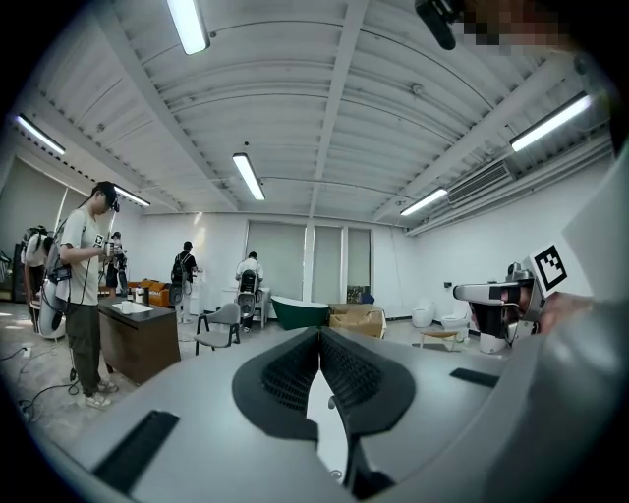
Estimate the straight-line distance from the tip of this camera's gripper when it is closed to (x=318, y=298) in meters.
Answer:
3.697

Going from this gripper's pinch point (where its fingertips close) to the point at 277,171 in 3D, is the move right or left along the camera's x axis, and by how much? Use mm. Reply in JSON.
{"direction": "left", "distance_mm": 680}

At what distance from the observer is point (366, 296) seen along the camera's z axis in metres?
3.518

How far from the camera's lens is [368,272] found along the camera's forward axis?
12.785 ft

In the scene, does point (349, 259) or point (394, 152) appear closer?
point (394, 152)

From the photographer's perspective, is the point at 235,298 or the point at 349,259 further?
the point at 349,259

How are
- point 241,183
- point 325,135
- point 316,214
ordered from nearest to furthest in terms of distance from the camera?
point 325,135, point 241,183, point 316,214

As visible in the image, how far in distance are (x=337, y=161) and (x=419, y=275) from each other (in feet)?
12.623

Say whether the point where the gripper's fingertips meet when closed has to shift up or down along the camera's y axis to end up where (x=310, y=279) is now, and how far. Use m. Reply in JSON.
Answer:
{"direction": "down", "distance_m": 0.586}

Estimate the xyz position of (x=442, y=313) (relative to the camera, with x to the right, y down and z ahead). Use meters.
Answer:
(3.076, 1.481, 2.874)

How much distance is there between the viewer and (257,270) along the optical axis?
2740 mm

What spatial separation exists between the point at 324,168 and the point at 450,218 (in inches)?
112.87

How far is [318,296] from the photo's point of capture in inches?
144.12

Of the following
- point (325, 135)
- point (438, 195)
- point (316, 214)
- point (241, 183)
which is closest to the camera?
point (325, 135)

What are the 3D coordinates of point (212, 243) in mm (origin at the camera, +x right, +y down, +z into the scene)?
(-2744, -278, 3444)

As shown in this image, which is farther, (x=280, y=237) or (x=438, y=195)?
(x=280, y=237)

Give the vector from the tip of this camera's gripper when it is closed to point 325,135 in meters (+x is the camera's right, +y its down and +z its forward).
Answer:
(0.087, -1.396, 1.311)

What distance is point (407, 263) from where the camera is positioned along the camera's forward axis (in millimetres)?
3935

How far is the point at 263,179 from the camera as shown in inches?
91.72

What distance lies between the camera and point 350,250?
3.945 metres

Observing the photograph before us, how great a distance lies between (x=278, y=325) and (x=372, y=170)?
11.717ft

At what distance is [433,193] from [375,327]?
242.4 cm

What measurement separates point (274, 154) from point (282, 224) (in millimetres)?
2076

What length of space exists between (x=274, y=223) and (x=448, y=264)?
452.7 cm

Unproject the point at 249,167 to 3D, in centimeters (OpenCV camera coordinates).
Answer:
(-90.8, -115.2, 172.3)

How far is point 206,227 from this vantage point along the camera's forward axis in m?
3.494

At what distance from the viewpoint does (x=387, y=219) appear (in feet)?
12.429
